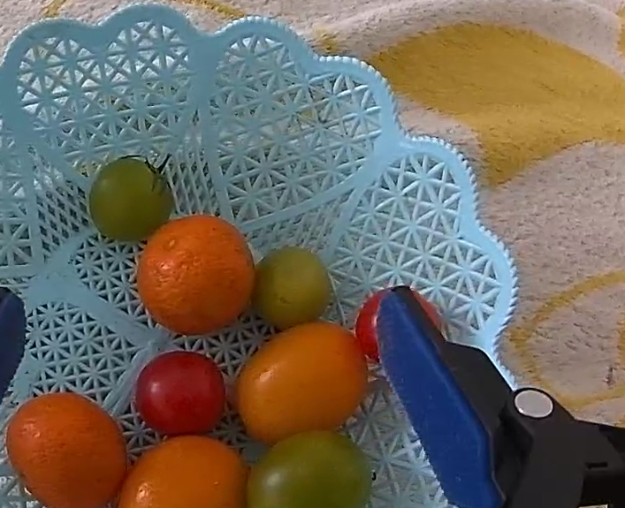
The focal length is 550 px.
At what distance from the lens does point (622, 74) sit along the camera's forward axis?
0.299m

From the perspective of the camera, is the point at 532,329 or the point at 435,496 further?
the point at 532,329

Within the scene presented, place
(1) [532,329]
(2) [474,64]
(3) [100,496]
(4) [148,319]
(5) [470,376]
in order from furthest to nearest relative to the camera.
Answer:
(2) [474,64] > (1) [532,329] > (4) [148,319] > (3) [100,496] > (5) [470,376]

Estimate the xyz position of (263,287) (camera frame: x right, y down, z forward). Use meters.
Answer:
(-0.015, 0.011, 0.174)

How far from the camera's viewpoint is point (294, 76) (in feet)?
0.613

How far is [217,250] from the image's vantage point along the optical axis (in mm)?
163

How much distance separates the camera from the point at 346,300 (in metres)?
0.194

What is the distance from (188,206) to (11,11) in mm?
146

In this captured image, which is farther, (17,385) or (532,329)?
(532,329)

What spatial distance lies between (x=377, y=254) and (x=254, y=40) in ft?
0.286

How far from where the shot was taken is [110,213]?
17.7 centimetres

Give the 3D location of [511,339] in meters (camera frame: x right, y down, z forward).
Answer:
(0.083, 0.038, 0.215)

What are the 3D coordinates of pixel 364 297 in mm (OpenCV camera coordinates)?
(19, 15, 192)

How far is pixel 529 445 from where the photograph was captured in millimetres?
77

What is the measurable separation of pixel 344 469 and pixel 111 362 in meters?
0.087

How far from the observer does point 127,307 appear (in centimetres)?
18.4

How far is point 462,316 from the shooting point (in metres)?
0.169

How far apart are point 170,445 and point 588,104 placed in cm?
27.4

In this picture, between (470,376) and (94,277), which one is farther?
(94,277)

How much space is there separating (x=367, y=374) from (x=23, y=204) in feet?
0.442

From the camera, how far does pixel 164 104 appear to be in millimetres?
192

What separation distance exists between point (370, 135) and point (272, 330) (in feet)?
0.249

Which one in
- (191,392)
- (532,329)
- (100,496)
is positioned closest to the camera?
(100,496)
